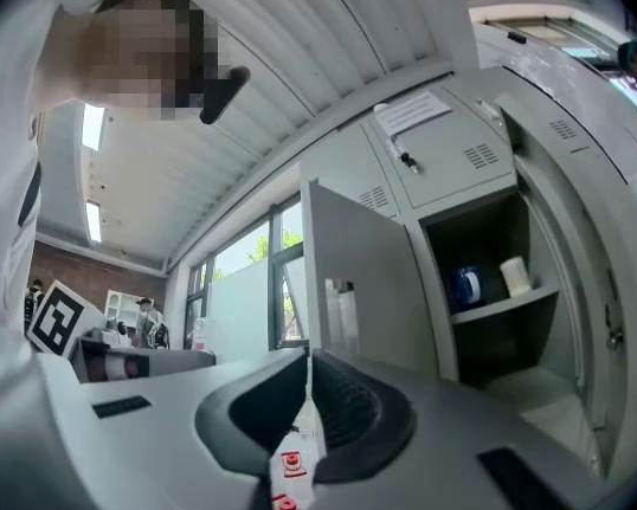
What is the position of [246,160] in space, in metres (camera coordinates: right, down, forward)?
(-0.777, -1.043, 1.739)

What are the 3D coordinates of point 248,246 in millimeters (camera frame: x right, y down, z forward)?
(-919, -110, 2225)

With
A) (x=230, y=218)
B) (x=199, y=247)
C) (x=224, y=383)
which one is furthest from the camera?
(x=199, y=247)

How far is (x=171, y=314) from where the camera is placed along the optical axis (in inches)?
105.77

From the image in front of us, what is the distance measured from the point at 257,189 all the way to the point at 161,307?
3.668 m

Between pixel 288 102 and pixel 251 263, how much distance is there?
1733 millimetres

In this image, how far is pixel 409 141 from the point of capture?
42.5cm

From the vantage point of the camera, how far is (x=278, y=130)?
1.509 meters

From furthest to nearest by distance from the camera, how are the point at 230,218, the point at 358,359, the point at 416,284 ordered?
the point at 230,218, the point at 416,284, the point at 358,359

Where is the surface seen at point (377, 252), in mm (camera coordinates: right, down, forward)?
(90, -4, 268)

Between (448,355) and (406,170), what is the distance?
1.385 feet

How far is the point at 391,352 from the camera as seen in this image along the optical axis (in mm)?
208

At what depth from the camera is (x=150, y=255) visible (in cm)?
304.4

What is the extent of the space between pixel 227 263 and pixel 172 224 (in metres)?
1.229

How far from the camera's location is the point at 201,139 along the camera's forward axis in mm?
1398

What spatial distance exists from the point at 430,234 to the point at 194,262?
3.803 meters

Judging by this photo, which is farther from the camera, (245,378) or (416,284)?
(416,284)

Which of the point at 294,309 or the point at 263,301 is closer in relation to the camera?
the point at 294,309

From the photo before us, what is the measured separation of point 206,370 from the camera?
66 millimetres

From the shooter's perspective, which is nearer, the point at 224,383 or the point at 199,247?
the point at 224,383

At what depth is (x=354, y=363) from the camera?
0.284 feet

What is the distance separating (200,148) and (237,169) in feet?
1.525

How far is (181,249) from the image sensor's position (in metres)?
2.873
